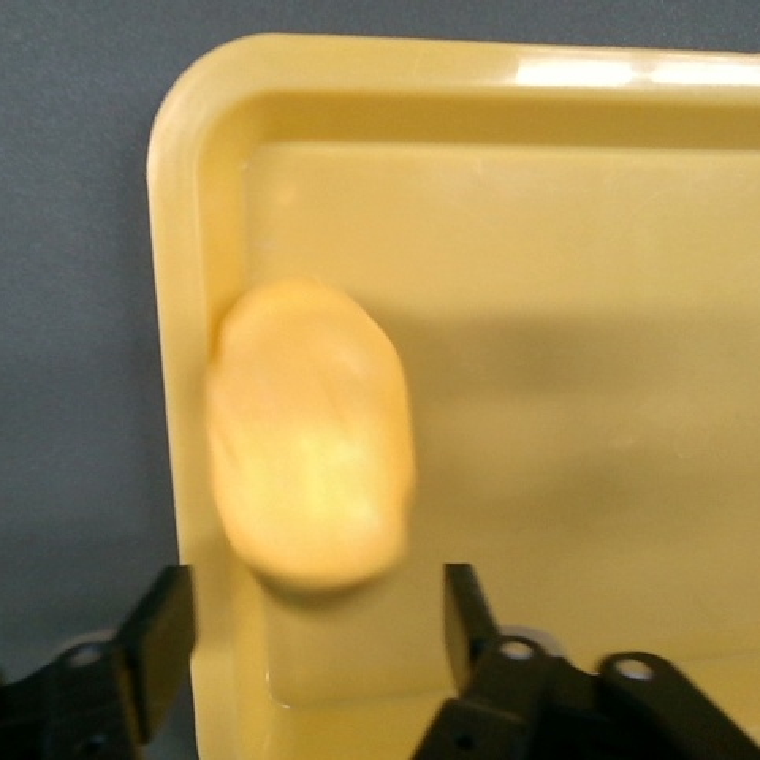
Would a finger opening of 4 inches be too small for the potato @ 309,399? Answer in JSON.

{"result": false}

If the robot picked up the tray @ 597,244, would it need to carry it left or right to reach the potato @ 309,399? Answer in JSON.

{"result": "left"}

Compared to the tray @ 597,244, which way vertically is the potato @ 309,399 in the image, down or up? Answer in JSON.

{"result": "down"}

